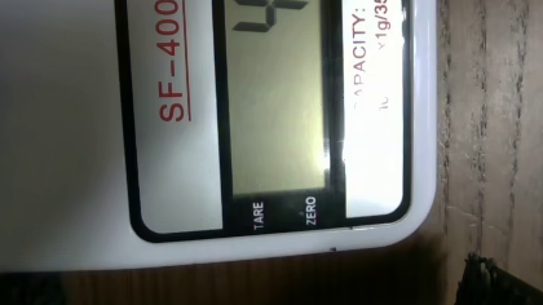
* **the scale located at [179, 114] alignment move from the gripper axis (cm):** left 1.6, then up 4.0
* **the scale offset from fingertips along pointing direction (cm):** 0.6
